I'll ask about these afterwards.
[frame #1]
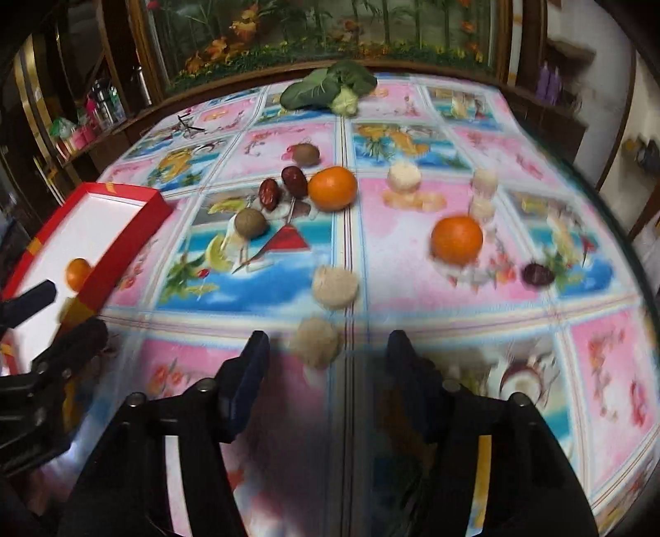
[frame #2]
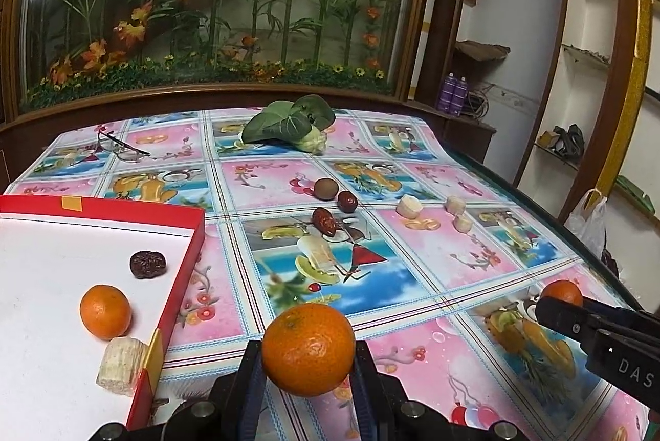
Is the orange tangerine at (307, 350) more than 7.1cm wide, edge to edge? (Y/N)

N

